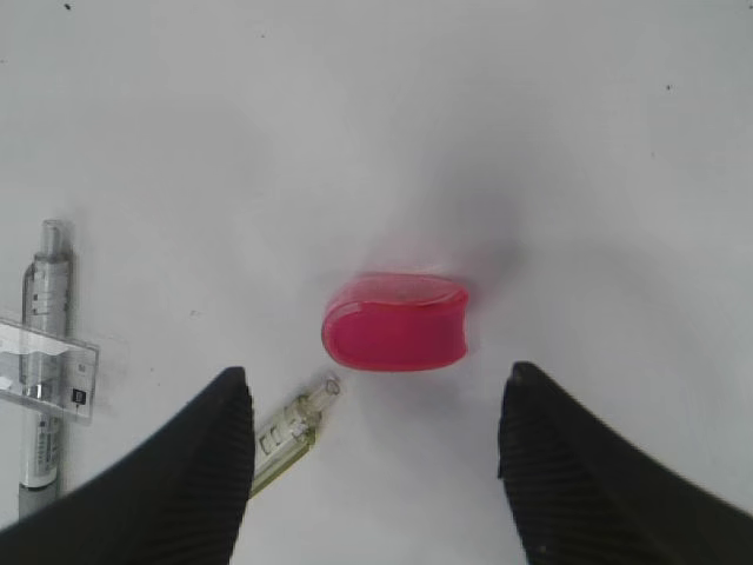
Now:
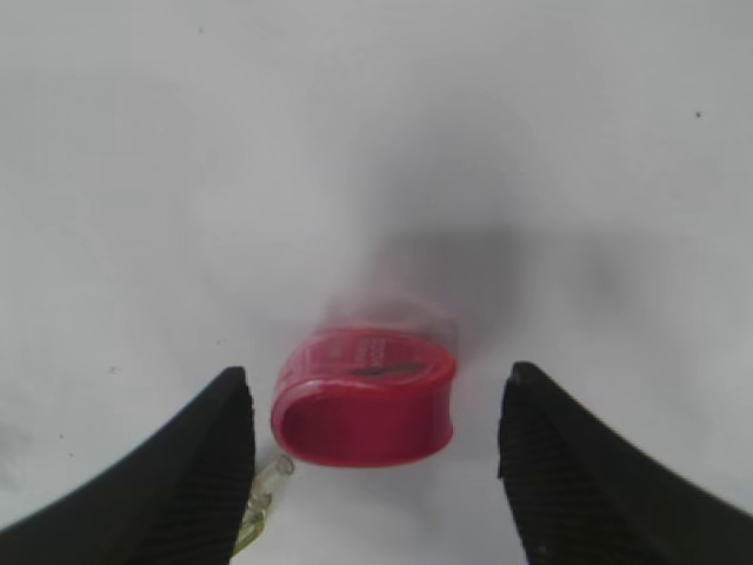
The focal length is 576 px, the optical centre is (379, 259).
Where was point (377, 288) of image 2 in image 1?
[405, 239]
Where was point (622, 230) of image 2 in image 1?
[608, 183]
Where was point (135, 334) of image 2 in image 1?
[211, 283]
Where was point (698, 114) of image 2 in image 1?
[667, 84]
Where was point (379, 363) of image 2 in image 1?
[406, 291]
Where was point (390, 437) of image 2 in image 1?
[415, 346]
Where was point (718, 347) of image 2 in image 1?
[693, 280]
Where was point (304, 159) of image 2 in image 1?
[343, 135]
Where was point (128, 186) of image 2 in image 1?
[205, 162]
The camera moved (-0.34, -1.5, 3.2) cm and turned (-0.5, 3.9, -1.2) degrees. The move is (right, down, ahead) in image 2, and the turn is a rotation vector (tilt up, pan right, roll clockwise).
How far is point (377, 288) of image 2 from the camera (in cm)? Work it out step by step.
In image 1: (405, 239)
Lens distortion: small
With the camera's turn undone = (405, 239) rotated by (0.5, -3.9, 1.2) degrees = (366, 234)
Parallax in y = 234 − 288 = -54 px
Pixels from centre = 234 − 259 = -25 px
Depth = (focal length × move down − pixels from centre × move ahead) ÷ parallax = (576 × (-1.5) − (-25) × 3.2) ÷ (-54) = (-864 − (-80)) ÷ (-54) = -784 ÷ (-54) = 14.5 cm
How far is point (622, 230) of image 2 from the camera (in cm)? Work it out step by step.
In image 1: (608, 183)
Lens distortion: small
With the camera's turn undone = (608, 183) rotated by (0.5, -3.9, 1.2) degrees = (565, 184)
Parallax in x = 565 − 622 = -57 px
Pixels from centre = 565 − 379 = 186 px
Depth = (focal length × move right − pixels from centre × move ahead) ÷ parallax = (576 × (-0.34) − 186 × 3.2) ÷ (-57) = (-195.84 − 595.2) ÷ (-57) = -791.04 ÷ (-57) = 13.9 cm
